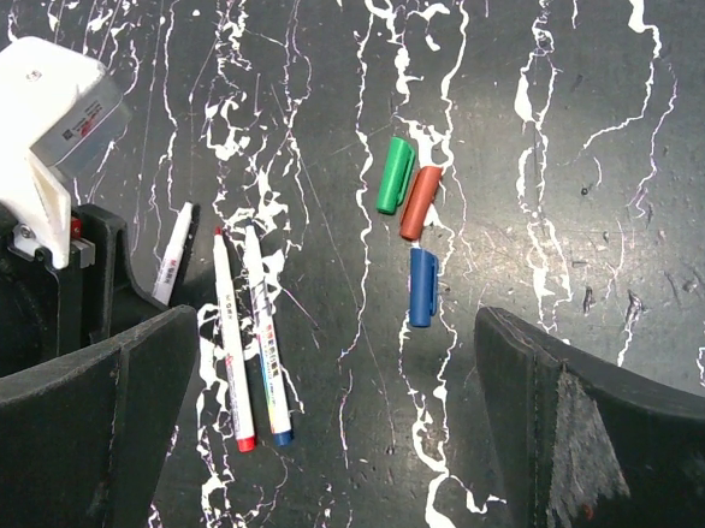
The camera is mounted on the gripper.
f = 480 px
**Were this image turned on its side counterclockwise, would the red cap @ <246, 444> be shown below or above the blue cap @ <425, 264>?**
below

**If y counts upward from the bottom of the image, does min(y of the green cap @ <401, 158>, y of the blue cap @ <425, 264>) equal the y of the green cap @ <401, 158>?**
no

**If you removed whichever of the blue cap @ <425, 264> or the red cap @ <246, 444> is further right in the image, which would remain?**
the red cap

